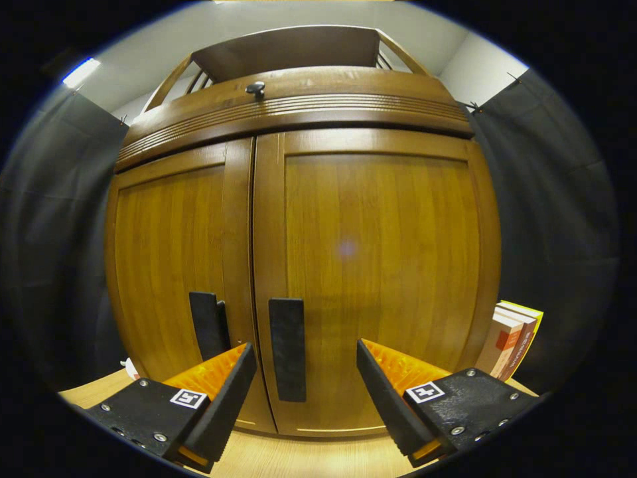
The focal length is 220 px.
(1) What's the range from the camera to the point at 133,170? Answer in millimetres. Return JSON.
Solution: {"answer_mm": 210}
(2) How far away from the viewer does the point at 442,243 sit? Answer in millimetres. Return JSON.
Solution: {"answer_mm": 187}
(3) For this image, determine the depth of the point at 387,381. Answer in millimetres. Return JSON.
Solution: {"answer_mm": 82}
